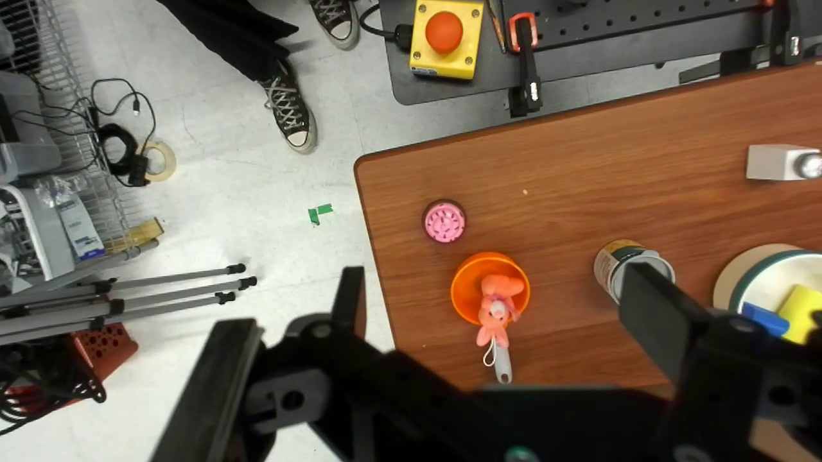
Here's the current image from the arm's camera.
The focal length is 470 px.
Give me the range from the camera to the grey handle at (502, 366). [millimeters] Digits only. 559
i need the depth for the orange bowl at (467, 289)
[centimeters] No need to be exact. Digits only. 57
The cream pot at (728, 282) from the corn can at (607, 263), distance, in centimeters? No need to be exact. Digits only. 14
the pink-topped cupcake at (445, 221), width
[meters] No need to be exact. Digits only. 0.05
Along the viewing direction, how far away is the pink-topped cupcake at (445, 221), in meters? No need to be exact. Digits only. 0.51
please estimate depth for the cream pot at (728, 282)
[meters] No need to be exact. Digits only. 0.52
